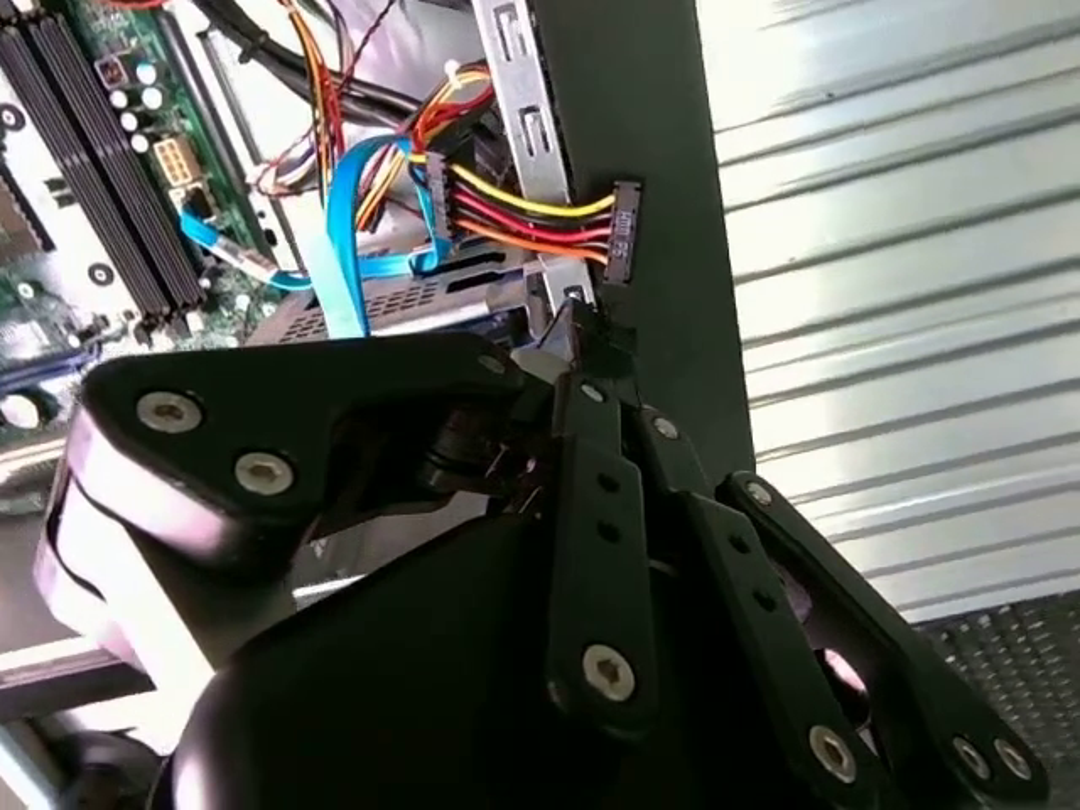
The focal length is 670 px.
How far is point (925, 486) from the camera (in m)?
0.424
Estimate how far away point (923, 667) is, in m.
0.093
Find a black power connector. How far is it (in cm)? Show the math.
Pixel: (621, 228)
Endpoints: (616, 285), (629, 181)
Size in pixels = sqrt((629 - 616)**2 + (285 - 181)**2) = 105 px
True size ~ 2.4 cm
Depth = focal length * true size / size in pixels = 670 * 2.4 / 105 = 15.3 cm
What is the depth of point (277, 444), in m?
0.076
